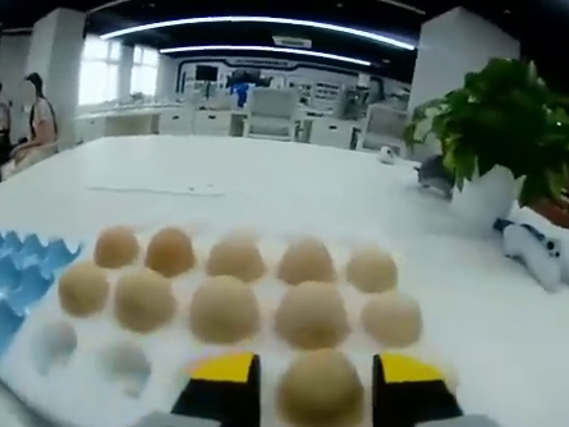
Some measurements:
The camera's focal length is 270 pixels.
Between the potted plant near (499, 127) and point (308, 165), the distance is 43.4 cm.
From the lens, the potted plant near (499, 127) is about 29.5 cm away.
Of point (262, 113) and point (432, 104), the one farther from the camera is point (262, 113).
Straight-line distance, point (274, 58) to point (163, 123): 463.3 cm.
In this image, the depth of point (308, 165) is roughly 64.2 cm.
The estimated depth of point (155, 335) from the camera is 12.7 cm.
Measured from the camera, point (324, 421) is 8.8 cm away.
